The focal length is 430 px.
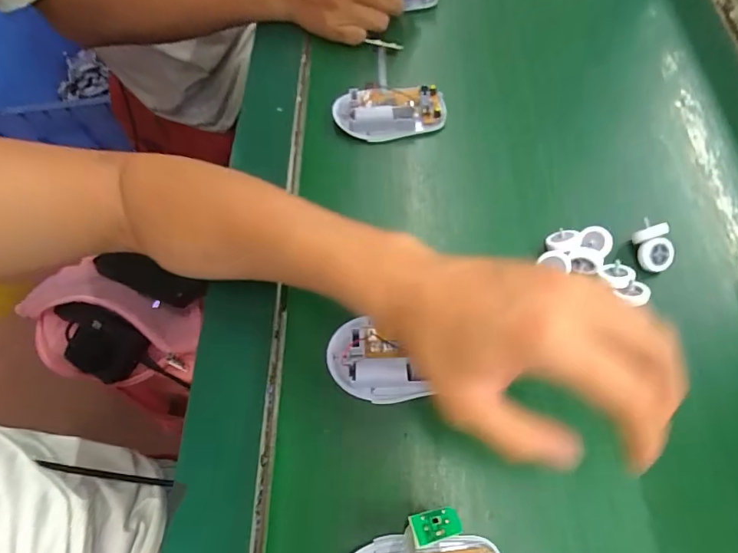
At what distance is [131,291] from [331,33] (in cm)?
42.8

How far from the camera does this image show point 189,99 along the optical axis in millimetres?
753

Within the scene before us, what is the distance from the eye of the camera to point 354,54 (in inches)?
18.01

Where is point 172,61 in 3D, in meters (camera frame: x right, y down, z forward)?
(-0.288, -0.315, 0.690)

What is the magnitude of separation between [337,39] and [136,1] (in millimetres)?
201

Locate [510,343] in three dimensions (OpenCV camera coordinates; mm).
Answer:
(57, 28, 167)

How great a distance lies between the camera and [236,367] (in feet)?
1.06

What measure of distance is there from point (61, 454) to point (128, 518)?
0.10 metres

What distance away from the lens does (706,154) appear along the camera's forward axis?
1.115ft

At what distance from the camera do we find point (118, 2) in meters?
0.47

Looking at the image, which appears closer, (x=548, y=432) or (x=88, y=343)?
(x=548, y=432)

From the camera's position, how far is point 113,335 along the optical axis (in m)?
0.59

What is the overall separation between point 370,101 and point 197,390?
0.899ft

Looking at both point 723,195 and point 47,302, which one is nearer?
point 723,195

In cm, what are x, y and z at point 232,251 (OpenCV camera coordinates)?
(-8.1, -1.3, 26.7)

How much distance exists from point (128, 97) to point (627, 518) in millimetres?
978

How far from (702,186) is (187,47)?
664 mm

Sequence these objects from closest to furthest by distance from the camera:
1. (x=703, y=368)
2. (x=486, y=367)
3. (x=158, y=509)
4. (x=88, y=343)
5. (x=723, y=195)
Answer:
(x=486, y=367)
(x=723, y=195)
(x=158, y=509)
(x=703, y=368)
(x=88, y=343)

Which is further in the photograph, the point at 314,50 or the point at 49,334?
the point at 49,334

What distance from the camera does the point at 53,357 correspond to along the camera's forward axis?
63.9 centimetres

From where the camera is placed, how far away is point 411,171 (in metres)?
0.36

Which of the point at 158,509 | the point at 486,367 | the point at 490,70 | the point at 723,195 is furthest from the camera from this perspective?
the point at 490,70

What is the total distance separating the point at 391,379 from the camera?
0.26m
